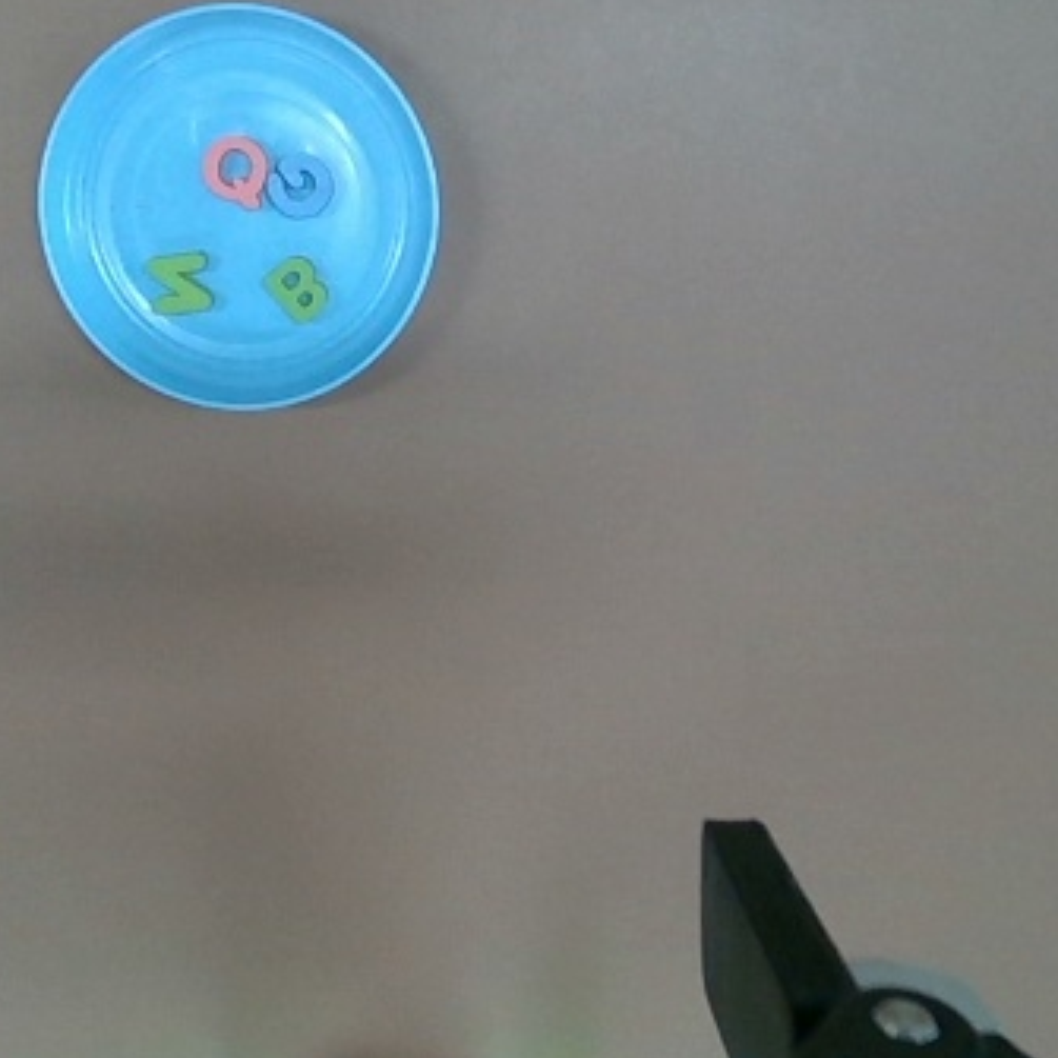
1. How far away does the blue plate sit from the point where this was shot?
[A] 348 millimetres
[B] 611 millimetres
[B]
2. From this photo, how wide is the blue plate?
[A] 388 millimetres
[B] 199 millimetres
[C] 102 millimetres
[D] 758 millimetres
[B]
